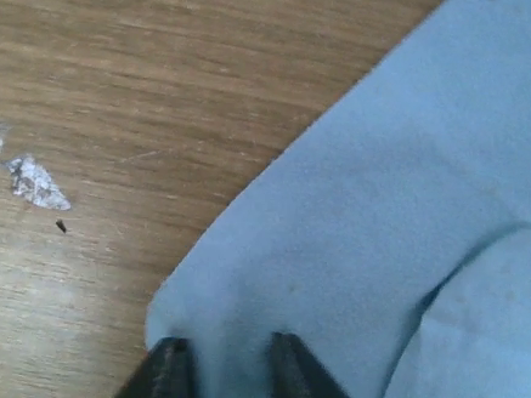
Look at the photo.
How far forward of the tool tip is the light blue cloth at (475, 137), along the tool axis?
1.1 cm

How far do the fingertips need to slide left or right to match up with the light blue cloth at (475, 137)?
Right: 4.5 cm

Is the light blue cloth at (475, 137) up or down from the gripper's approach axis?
Up

